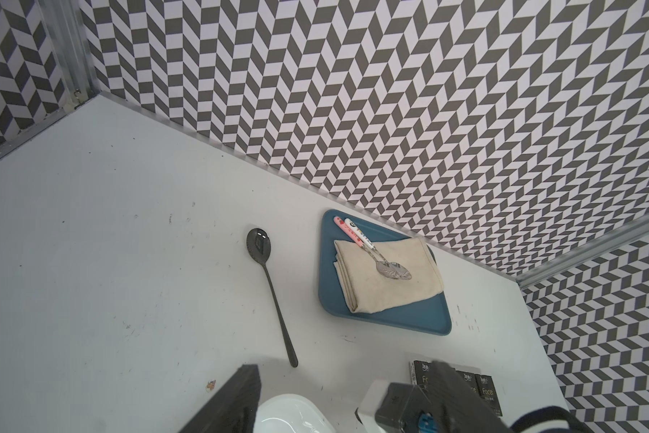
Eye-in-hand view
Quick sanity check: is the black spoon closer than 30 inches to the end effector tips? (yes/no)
Yes.
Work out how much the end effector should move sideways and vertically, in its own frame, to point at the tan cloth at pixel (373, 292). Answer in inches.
Right: 3.4 inches, down: 8.5 inches.
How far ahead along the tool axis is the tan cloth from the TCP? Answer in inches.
11.4 inches.
